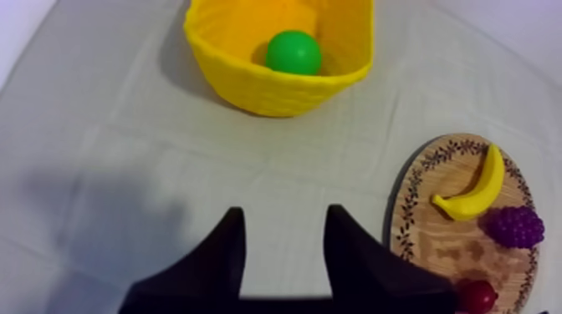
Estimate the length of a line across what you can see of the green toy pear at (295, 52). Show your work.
True span ≈ 6.4 cm
Endpoints: (267, 48), (321, 56)
Span in pixels = √((321 - 267)² + (56 - 48)²) = 55 px
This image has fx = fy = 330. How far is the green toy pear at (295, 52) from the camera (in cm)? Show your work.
Depth = focal length × true span / span in pixels = 330 × 6.4 / 55 = 38.4 cm
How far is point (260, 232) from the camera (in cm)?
35.2
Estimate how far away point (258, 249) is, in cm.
34.6
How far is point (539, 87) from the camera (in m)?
0.553
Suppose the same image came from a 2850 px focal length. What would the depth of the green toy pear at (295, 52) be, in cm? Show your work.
Depth = focal length × true span / span in pixels = 2850 × 6.4 / 55 = 331.6 cm
